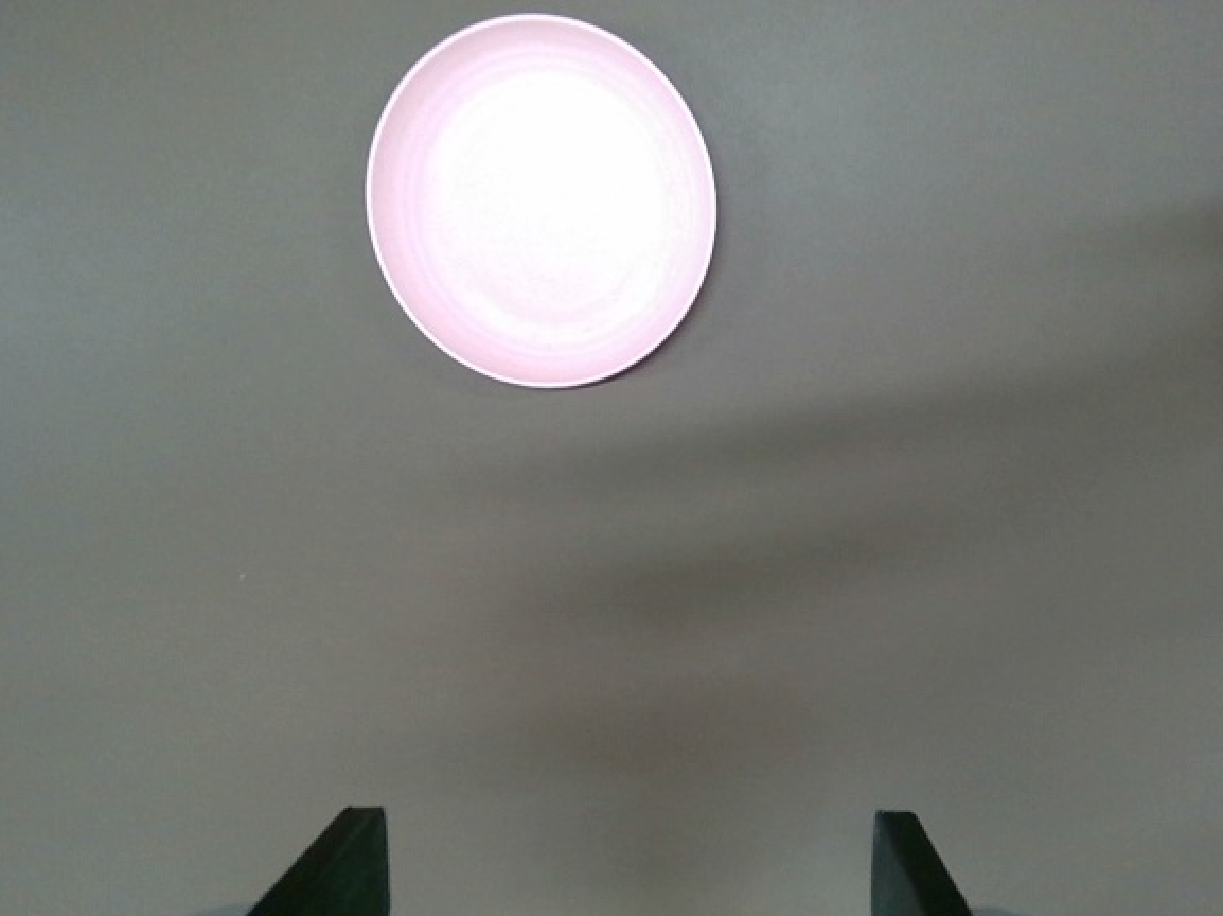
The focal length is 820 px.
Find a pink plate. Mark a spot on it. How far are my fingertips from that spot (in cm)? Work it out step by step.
Where the fingertips would meet: at (633, 828), depth ≈ 16.4 cm
Pink plate: at (543, 189), depth ≈ 47.3 cm
Forward = object depth - fingertip depth = 47.3 - 16.4 = 30.9 cm
Right of the fingertips ≈ -7.1 cm
Down from the fingertips ≈ -25.2 cm
Straight-line distance = sqrt(forward^2 + right^2 + down^2) = sqrt(30.9^2 + (-7.1)^2 + (-25.2)^2) = 40.5 cm
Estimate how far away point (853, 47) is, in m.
0.45
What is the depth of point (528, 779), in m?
0.60
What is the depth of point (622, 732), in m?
0.58
